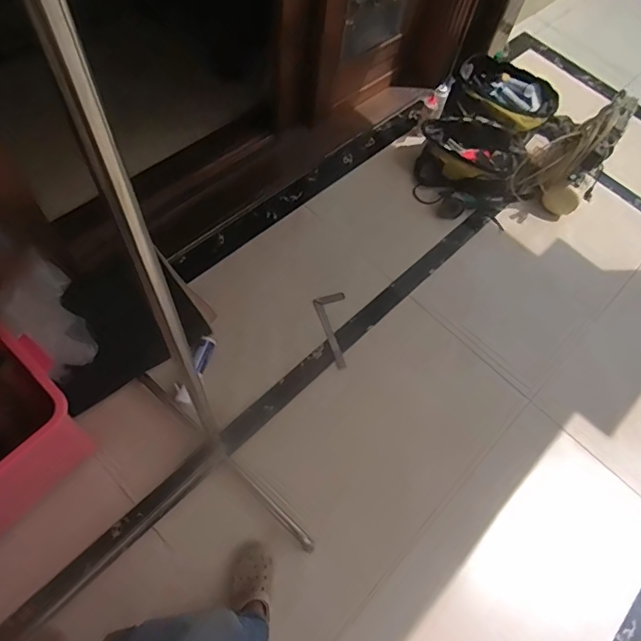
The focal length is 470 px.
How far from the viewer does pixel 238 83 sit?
2062 millimetres

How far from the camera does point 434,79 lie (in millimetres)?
2306

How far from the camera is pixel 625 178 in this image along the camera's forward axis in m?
2.284

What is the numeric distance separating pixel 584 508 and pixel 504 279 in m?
0.968

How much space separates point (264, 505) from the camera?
4.769ft

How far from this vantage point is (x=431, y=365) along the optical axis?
1786mm

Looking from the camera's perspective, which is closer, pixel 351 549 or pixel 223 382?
pixel 351 549

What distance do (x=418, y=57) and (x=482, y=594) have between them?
2.319 m

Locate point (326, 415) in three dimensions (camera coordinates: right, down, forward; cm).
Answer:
(2.3, 33.2, 166.0)

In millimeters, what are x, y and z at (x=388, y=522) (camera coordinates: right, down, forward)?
(221, 651, 1517)

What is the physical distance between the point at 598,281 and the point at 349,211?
1122 millimetres

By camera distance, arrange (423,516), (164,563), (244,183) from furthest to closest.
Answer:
(244,183)
(423,516)
(164,563)

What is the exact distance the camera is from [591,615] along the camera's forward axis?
1.455m

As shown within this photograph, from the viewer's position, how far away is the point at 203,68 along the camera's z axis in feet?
6.645

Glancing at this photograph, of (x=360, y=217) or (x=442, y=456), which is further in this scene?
(x=360, y=217)

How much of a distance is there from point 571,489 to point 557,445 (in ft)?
0.530

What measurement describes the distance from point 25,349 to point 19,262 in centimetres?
48.4

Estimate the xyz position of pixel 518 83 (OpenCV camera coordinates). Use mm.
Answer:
(949, -1139, 2273)

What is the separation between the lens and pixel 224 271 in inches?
74.49

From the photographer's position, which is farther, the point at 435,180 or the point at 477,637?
the point at 435,180

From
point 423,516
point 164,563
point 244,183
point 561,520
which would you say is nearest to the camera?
point 164,563

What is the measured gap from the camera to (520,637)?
5.045 ft

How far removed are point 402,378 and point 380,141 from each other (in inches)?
46.24
